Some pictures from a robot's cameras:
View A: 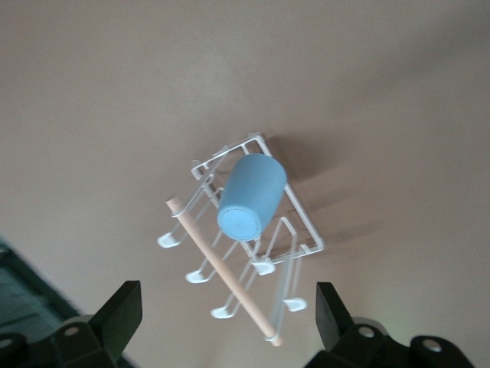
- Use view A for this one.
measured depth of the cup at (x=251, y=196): 331 millimetres
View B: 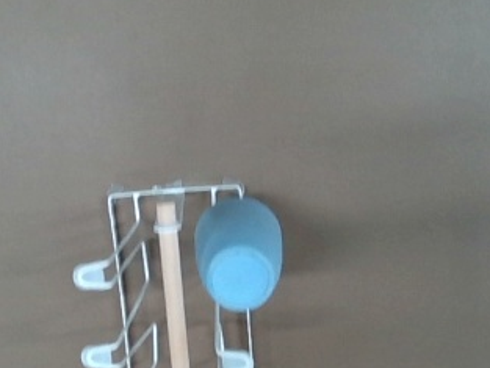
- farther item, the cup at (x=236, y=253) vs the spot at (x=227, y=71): The spot at (x=227, y=71)
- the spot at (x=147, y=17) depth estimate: 585 millimetres
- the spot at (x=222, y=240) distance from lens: 467 millimetres
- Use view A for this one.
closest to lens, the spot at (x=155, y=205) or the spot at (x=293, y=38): The spot at (x=293, y=38)
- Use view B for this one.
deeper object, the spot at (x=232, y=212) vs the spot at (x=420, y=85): The spot at (x=420, y=85)
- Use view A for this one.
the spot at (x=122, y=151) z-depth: 534 millimetres
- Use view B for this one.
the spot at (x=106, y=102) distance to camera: 592 millimetres
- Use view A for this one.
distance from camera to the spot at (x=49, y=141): 567 millimetres
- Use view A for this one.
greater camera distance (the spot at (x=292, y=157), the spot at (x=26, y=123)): The spot at (x=26, y=123)
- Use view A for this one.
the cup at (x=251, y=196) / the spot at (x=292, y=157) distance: 151 millimetres
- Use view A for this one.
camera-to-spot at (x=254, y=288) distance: 620 millimetres
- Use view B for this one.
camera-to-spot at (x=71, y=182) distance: 599 millimetres
